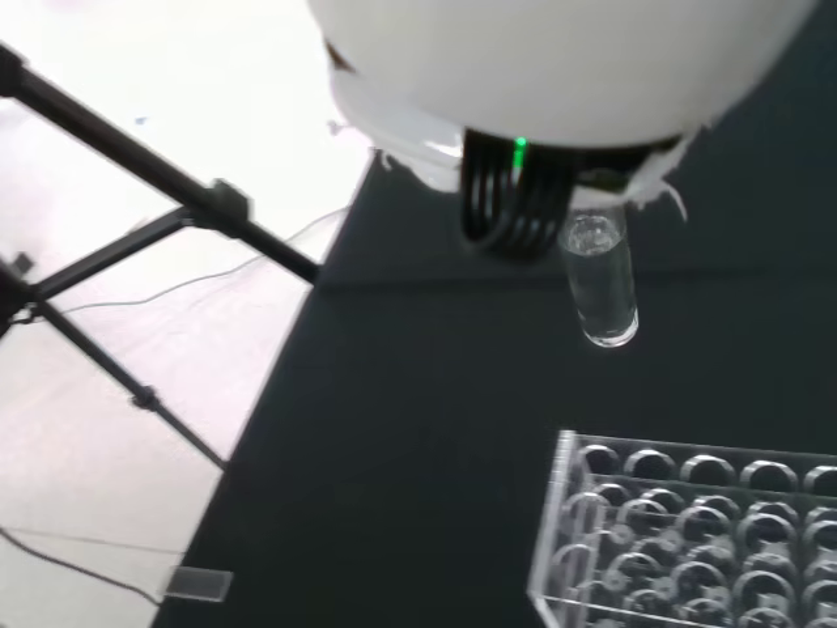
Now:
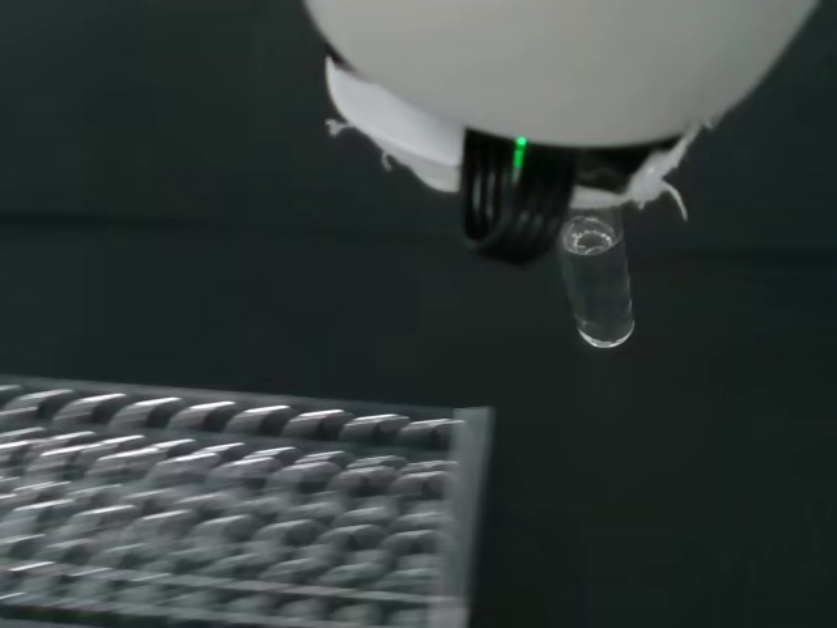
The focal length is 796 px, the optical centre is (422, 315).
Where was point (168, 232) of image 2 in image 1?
[740, 279]
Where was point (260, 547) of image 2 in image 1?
out of view
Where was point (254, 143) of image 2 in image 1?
[807, 176]
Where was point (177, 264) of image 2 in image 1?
[761, 313]
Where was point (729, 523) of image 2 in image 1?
out of view
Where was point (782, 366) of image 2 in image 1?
out of view
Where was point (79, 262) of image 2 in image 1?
[657, 316]
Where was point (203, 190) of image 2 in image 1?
[765, 232]
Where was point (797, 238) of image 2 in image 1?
out of view
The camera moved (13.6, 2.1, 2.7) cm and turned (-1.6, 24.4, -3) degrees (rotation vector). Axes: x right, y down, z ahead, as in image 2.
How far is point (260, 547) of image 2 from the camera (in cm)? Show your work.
Match in image 1: out of view, so can't triangulate
Depth ≈ 37.0 cm
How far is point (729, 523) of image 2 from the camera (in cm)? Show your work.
Match in image 1: out of view, so can't triangulate
Depth ≈ 38.4 cm
